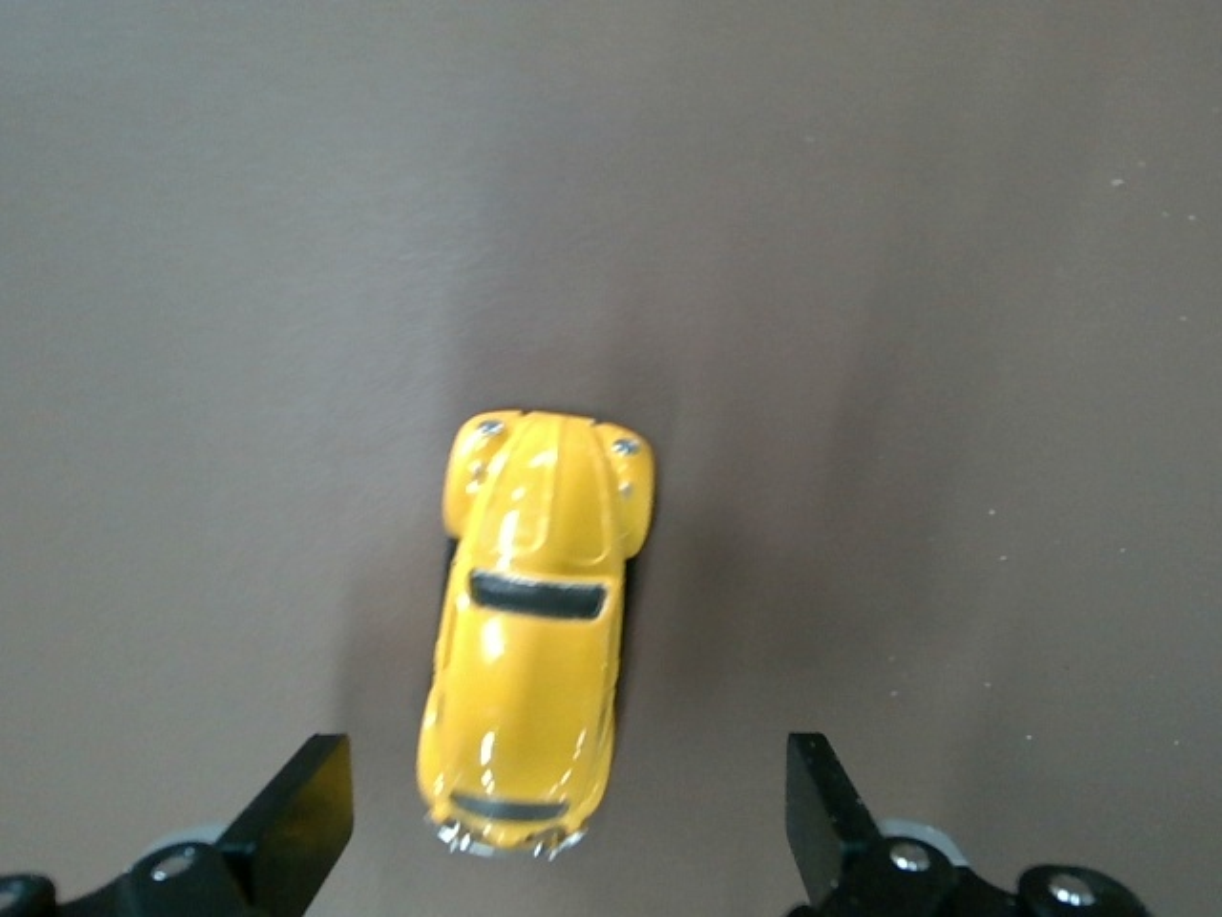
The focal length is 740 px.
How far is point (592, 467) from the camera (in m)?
0.165
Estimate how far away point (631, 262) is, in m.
0.181
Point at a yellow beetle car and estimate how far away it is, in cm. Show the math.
Position in the image: (548, 491)
Edge pixels: (501, 851), (559, 415)
Span in the image = √((559 - 501)² + (851 - 415)²) = 440 px
Physical span ≈ 10.2 cm
Depth = focal length × physical span / span in the image = 740 × 10.2 / 440 = 17.2 cm
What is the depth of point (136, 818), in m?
0.185
